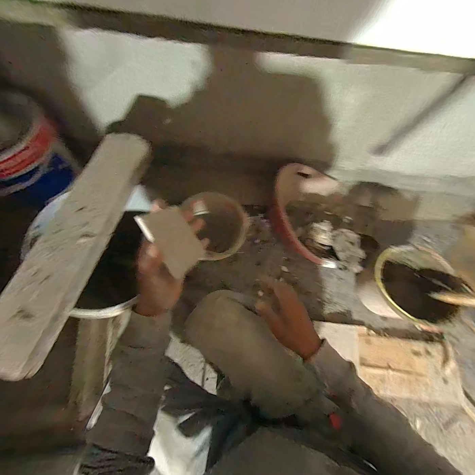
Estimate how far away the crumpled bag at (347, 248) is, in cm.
78.2
